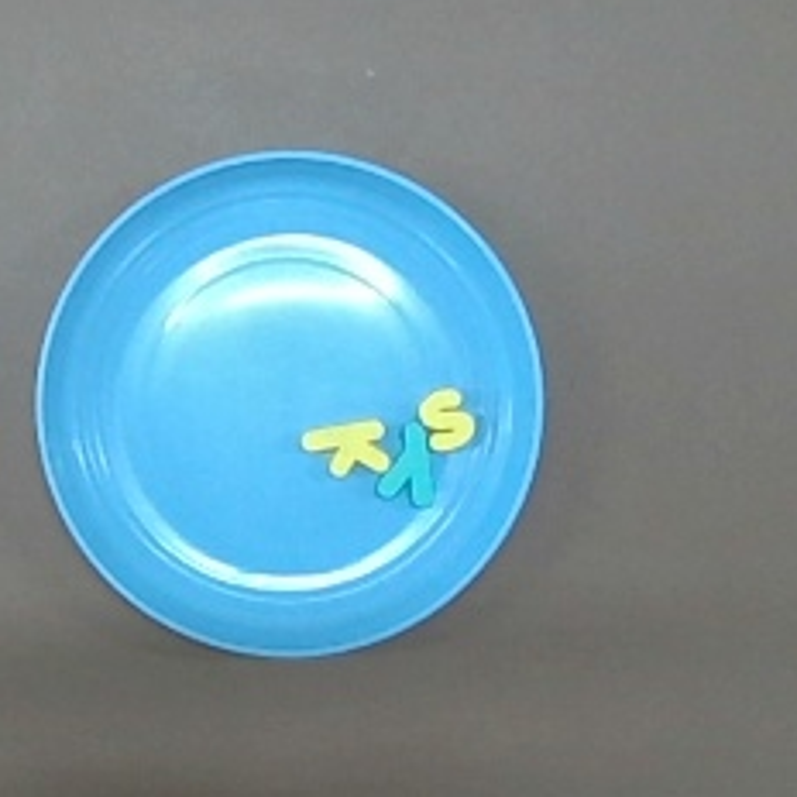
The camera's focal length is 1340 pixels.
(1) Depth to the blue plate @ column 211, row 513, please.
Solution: approx. 541mm
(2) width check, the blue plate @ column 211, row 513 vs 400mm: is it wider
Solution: no
